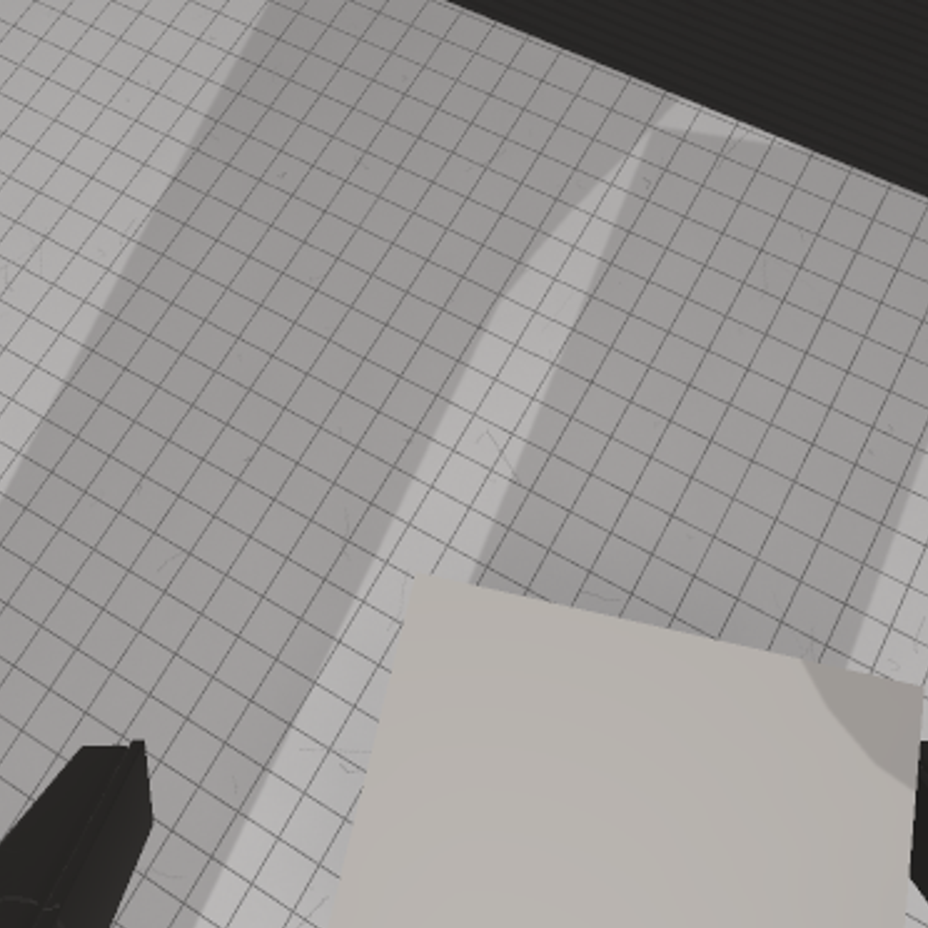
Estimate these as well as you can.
Prompt: left or right of the jaws: the block
Response: right

Prompt: Point (51,762) sits on which side of the fingers, left or right?
Response: left

Prompt: Shift the hand to face point (530,275): how much over and up or down?
Response: right by 0.5 inches, up by 2.3 inches

Prompt: Give me the side offset to point (310,662), measured from the fingertips.
Response: left by 1.4 inches

